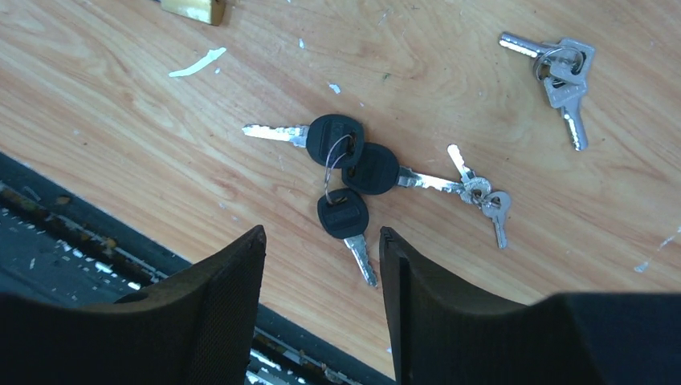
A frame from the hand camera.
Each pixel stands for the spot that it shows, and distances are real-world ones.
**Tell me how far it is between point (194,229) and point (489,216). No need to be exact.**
17cm

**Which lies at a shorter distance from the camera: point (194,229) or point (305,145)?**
point (305,145)

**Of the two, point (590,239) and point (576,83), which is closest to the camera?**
point (576,83)

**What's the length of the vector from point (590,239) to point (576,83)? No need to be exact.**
9cm

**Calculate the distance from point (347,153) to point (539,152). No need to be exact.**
10cm

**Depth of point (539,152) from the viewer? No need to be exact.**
17cm

